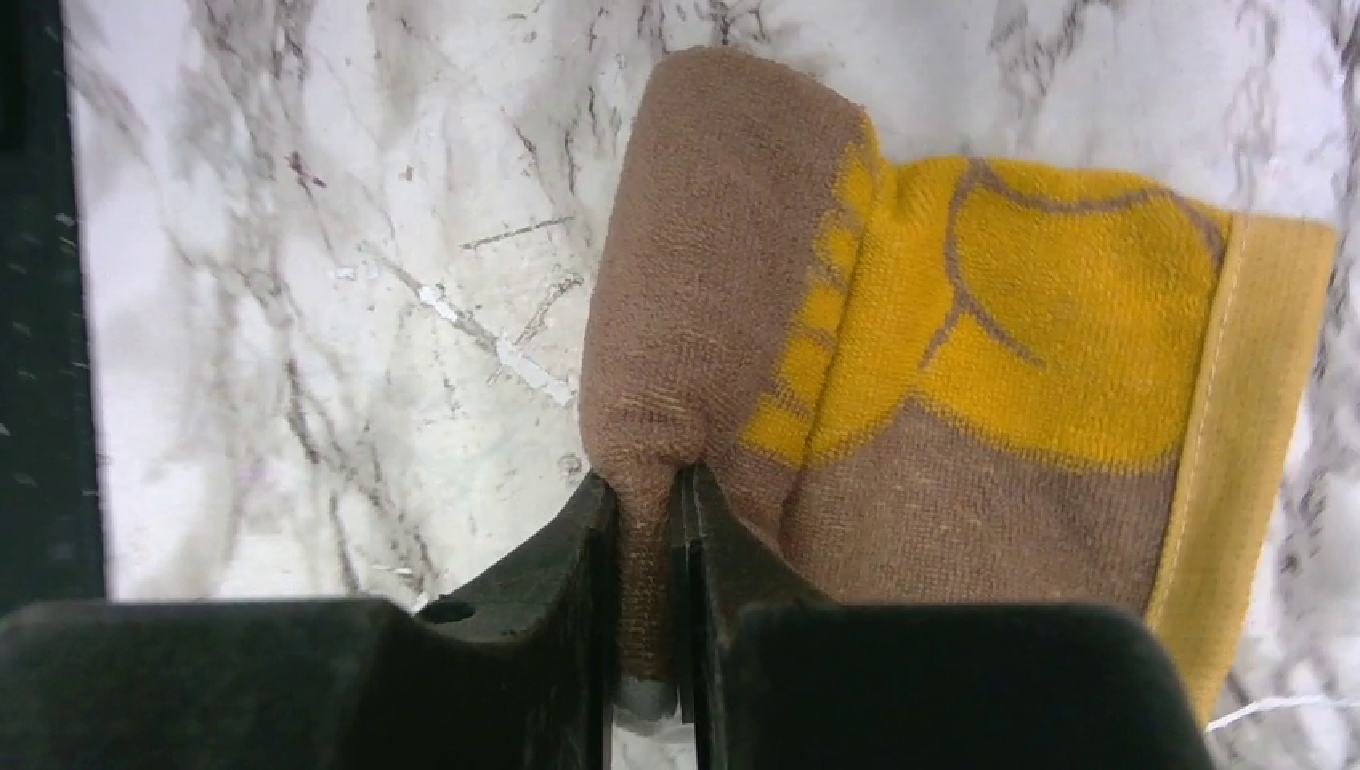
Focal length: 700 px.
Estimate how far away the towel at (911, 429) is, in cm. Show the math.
Actual size: about 14.5 cm
Edge pixels: (586, 343), (1264, 522)
Apparent size = sqrt((1264 - 586)^2 + (522 - 343)^2) = 701 px
Distance from the camera = focal length * actual size / apparent size = 700 * 14.5 / 701 = 14.5 cm
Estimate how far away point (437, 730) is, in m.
0.039
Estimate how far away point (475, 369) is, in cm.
19.0
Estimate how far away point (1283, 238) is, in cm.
14.3
